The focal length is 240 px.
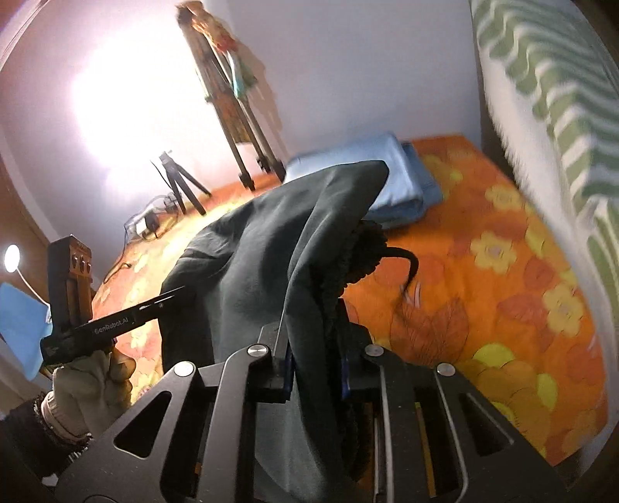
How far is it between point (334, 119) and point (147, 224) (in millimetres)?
647

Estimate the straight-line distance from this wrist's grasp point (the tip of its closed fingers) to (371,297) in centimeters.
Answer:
14.3

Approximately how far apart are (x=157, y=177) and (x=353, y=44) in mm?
675

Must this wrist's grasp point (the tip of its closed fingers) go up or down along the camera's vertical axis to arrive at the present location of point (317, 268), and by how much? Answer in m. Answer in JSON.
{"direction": "up", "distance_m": 0.028}

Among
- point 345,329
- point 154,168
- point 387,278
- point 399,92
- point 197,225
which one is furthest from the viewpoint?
point 154,168

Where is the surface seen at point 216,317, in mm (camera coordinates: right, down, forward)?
(-69, 51, 162)

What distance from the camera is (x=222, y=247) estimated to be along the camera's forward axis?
0.203 m

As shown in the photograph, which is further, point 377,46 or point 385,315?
point 377,46

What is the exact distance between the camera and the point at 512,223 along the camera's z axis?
0.242 metres

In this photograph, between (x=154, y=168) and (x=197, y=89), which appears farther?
(x=154, y=168)

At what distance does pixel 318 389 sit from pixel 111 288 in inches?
30.29

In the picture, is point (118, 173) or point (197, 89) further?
point (118, 173)

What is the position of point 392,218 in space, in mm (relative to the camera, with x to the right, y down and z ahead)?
(105, -37, 296)

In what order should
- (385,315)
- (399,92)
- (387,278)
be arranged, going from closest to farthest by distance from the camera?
(385,315), (387,278), (399,92)

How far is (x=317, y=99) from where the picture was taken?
46.1 cm

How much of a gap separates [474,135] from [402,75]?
0.777 ft

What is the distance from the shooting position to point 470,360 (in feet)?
0.543

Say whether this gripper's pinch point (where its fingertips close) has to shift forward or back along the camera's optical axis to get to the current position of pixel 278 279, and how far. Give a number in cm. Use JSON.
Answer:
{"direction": "forward", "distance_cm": 2.2}

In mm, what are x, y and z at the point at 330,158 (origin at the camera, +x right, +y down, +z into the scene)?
(37, -171, 439)

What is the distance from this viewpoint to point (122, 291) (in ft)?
1.574

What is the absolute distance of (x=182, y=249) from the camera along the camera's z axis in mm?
480

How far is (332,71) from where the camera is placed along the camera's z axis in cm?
40.7

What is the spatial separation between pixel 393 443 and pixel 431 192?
353 mm

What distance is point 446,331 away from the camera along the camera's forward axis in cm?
19.5

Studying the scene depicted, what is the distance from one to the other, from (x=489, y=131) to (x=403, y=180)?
34.8 centimetres

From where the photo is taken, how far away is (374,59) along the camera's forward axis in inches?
14.65

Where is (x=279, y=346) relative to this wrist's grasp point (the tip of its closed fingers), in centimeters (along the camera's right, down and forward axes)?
(-1.3, 0.0, -4.6)
